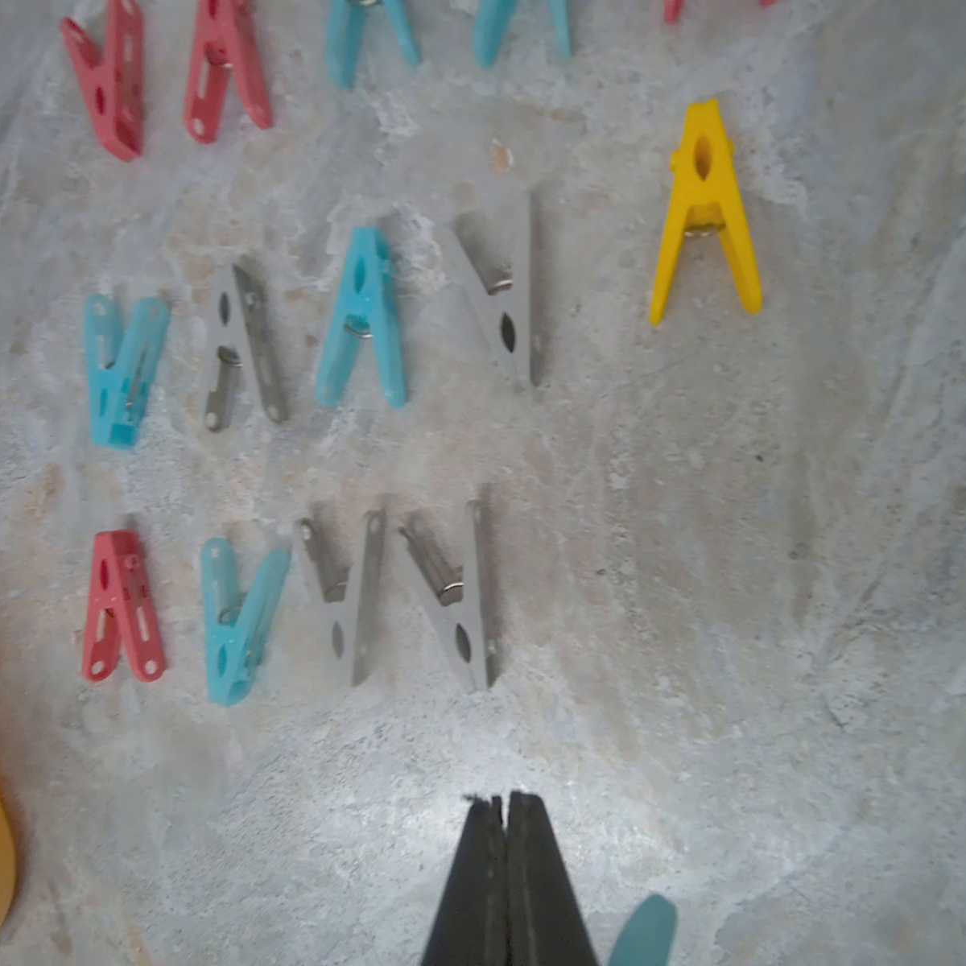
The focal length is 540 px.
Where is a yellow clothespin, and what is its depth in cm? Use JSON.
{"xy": [706, 196], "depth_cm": 15.0}
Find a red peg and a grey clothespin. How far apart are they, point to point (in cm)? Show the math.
Red peg: at (223, 51), depth: about 19.9 cm
Grey clothespin: at (239, 319), depth: about 19.3 cm
Offset in the image plane: about 9.4 cm
Depth offset = 19.9 - 19.3 = 0.6 cm
Distance = sqrt(offset in the image plane^2 + depth offset^2) = sqrt(9.4^2 + 0.6^2) = 9.4 cm
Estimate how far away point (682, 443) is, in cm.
16.3
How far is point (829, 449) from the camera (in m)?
0.15
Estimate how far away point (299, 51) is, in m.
0.20
